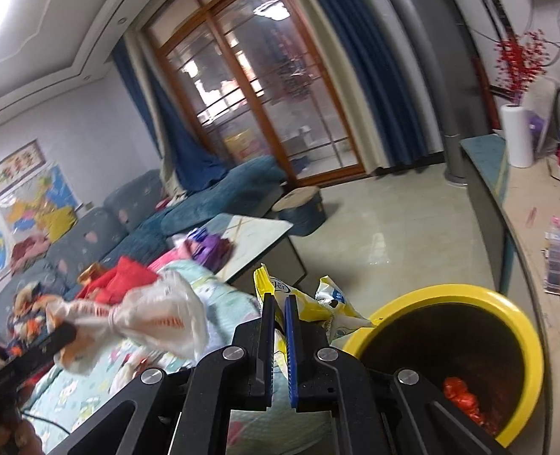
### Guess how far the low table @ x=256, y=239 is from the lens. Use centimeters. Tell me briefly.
The distance between the lens and the low table @ x=256, y=239 is 100cm.

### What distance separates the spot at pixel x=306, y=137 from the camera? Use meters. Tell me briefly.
The spot at pixel x=306, y=137 lies at roughly 2.42m from the camera.

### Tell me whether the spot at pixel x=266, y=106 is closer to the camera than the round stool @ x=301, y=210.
no

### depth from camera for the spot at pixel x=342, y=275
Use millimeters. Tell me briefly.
In this image, the depth of the spot at pixel x=342, y=275 is roughly 1247mm.

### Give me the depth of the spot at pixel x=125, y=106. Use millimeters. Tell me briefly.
The depth of the spot at pixel x=125, y=106 is 2833mm.

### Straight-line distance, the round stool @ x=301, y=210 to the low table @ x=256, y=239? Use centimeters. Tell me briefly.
The round stool @ x=301, y=210 and the low table @ x=256, y=239 sit about 71cm from each other.

